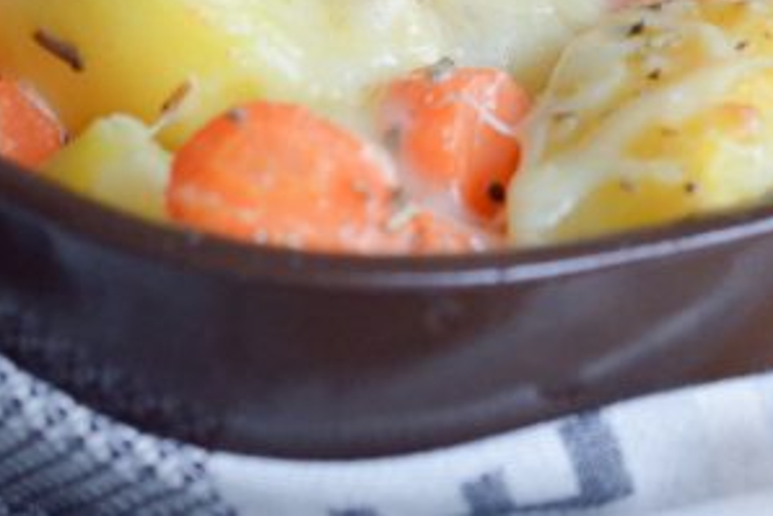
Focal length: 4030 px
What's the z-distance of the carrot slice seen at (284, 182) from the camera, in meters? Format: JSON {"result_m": 0.416}
